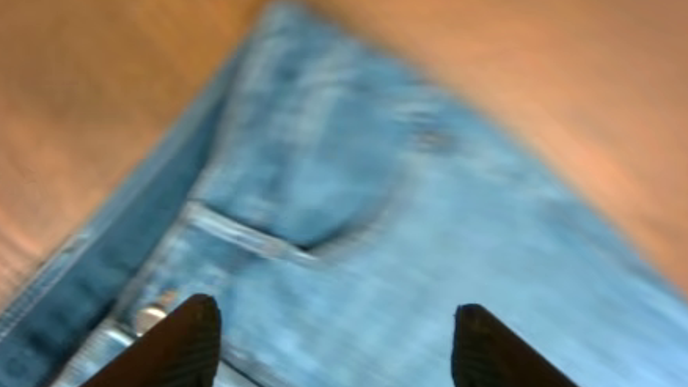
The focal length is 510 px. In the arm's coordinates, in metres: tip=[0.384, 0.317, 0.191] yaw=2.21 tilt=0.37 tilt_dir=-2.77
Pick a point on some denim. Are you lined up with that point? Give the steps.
Denim: pixel (332, 202)
Where the gripper would land: (303, 165)
Error right in the image ≈ 0.016 m
Error up in the image ≈ -0.022 m
Image right, in the arm's axes = (cos(yaw), sin(yaw)) = (cos(2.21), sin(2.21)) = (-0.597, 0.803)
Image up, in the arm's axes = (-sin(yaw), cos(yaw)) = (-0.803, -0.597)
Move = error right × image right + error up × image up = 0.016 × (-0.597, 0.803) + (-0.022) × (-0.803, -0.597) = (0.008, 0.026) m
New position = tip + move = (0.384, 0.317) + (0.008, 0.026) = (0.392, 0.343) m
Distance to move = √(0.008² + 0.026²) = 0.027 m
Lined up (within 0.02 m)? 0.027 ≥ 0.02, so no
